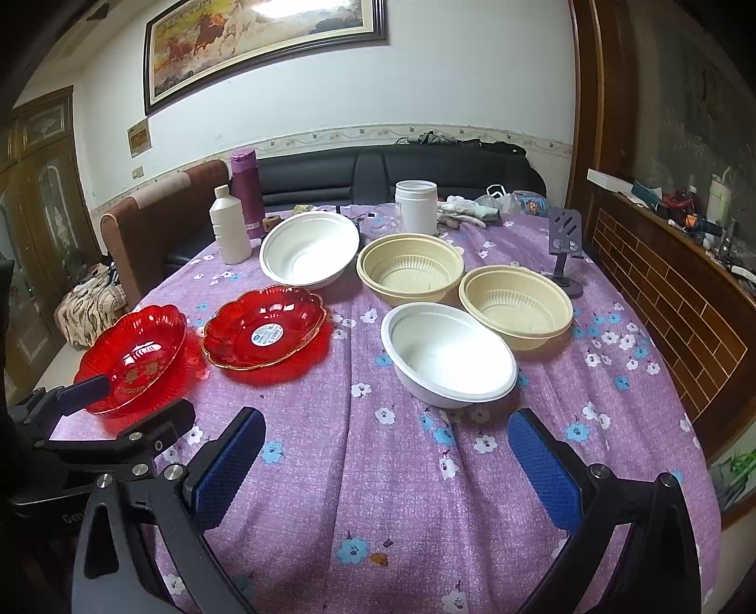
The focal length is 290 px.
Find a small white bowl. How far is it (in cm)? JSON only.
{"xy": [447, 357], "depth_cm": 29.8}
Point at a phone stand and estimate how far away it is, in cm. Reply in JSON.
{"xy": [565, 246], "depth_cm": 38.3}
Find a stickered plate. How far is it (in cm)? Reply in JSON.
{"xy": [266, 326], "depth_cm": 36.7}
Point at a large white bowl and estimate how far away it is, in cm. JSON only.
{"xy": [310, 255], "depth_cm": 46.0}
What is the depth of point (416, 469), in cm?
21.8
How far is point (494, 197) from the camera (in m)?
1.359
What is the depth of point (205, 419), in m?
0.252
